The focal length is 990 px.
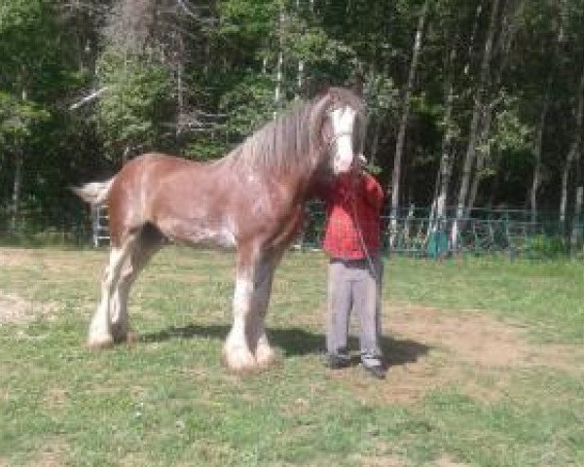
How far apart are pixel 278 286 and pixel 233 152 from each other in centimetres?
552

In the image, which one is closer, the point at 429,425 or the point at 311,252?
the point at 429,425

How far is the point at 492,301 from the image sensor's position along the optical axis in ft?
44.0

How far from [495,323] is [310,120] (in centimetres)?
460

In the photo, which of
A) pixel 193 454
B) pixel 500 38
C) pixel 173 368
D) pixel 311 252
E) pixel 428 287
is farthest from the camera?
pixel 500 38

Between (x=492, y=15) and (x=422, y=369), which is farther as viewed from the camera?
(x=492, y=15)

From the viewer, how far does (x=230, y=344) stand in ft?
26.5

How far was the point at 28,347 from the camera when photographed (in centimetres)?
869

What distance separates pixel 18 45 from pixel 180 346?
52.4 feet

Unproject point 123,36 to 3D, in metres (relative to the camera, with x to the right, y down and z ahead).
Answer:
(-3.96, -4.63, 23.12)

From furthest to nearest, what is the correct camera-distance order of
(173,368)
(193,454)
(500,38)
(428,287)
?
(500,38)
(428,287)
(173,368)
(193,454)

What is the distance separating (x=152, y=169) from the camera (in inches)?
347

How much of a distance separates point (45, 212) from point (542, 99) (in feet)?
46.8

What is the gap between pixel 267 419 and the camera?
22.1 feet

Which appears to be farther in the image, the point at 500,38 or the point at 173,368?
the point at 500,38

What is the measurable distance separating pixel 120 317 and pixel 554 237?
1623 cm

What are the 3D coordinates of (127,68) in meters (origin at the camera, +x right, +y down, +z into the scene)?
(-3.83, -3.83, 22.88)

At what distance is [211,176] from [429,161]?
73.8 feet

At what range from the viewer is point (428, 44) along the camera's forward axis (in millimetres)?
27141

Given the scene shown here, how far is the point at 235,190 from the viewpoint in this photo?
8.19m

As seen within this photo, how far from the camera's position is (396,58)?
27.0 meters

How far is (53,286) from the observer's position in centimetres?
1229

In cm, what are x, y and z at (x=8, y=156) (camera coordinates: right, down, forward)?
(-778, -212, 2700)
